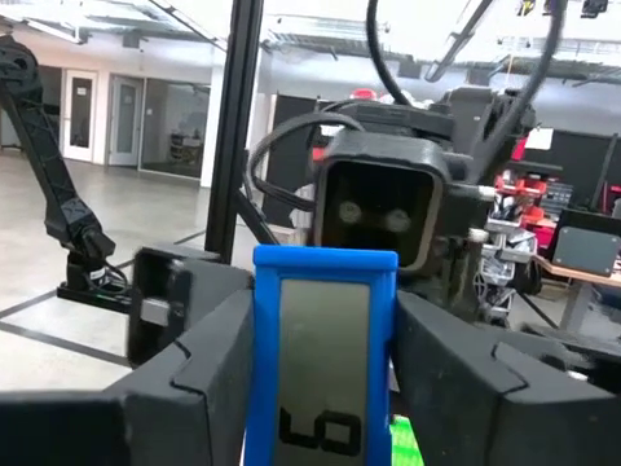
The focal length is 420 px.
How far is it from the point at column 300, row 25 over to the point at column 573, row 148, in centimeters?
About 320.7 cm.
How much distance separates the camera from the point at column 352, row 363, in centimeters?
9.5 cm from the camera.
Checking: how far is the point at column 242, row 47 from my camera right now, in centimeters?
That's 55.5 cm.
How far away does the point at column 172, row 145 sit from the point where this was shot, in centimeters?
Looks like 544.9 cm.
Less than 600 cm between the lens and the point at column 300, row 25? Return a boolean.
true
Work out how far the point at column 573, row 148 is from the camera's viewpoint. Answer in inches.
It's roughly 173.2 in from the lens.
